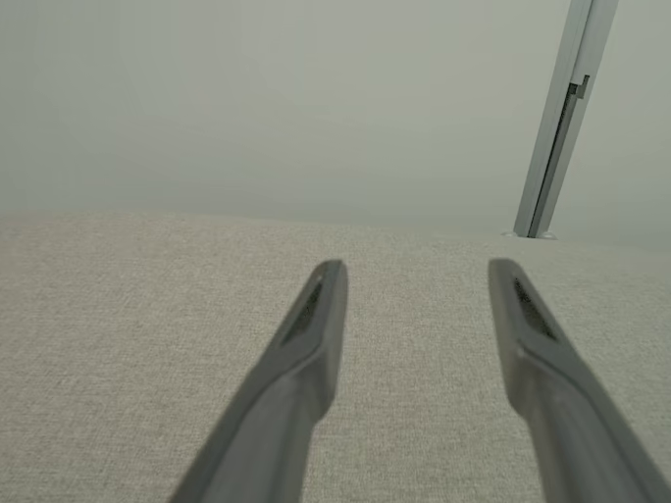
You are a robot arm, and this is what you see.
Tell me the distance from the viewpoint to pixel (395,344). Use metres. Maybe 0.305 meters.
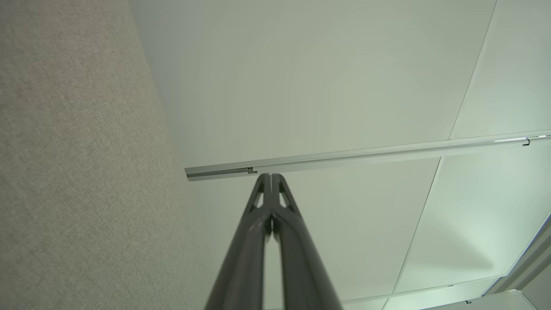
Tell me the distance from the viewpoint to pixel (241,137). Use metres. Maybe 0.599 meters.
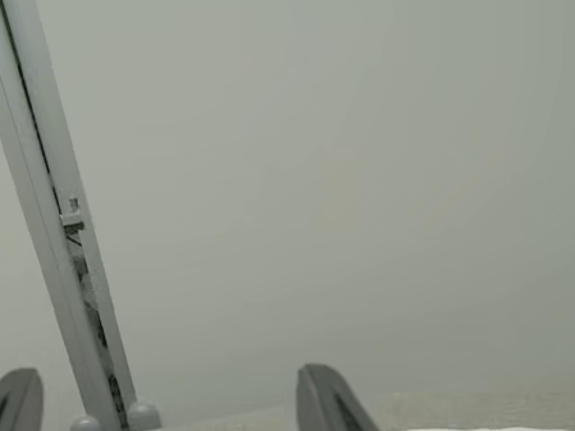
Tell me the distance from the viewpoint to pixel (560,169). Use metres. Maybe 0.715 meters.
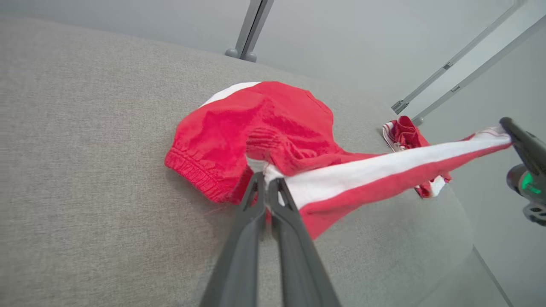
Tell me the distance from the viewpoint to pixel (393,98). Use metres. Maybe 1.157 meters.
